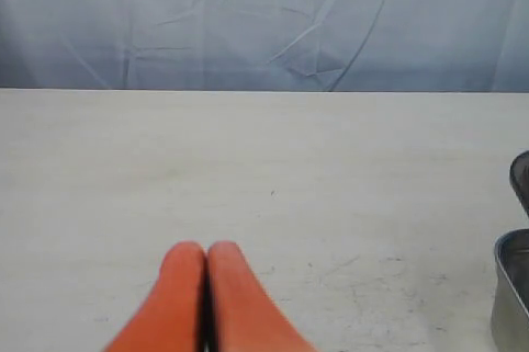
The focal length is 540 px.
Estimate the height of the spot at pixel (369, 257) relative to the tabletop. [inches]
0.0 inches
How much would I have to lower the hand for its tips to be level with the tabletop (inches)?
7.5 inches
